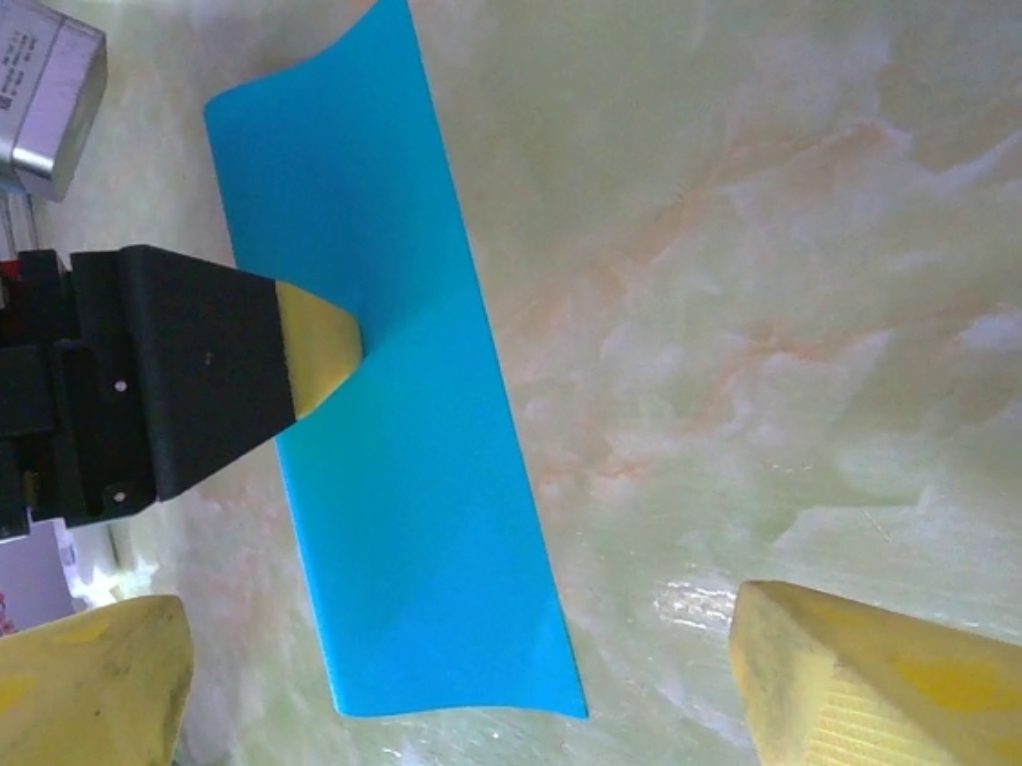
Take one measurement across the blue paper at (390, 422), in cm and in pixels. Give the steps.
Actual size ≈ 20.3 cm
Opposite edges: (301, 66), (461, 705)
Apparent size = √((461 - 301)² + (705 - 66)²) = 659 px
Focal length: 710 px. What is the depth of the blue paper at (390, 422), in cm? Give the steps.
Depth = focal length × actual size / apparent size = 710 × 20.3 / 659 = 21.9 cm
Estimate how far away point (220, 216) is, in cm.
28.6
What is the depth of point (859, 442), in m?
0.12
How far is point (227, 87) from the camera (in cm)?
26.5
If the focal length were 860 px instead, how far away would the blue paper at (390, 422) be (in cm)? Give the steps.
Depth = focal length × actual size / apparent size = 860 × 20.3 / 659 = 26.5 cm
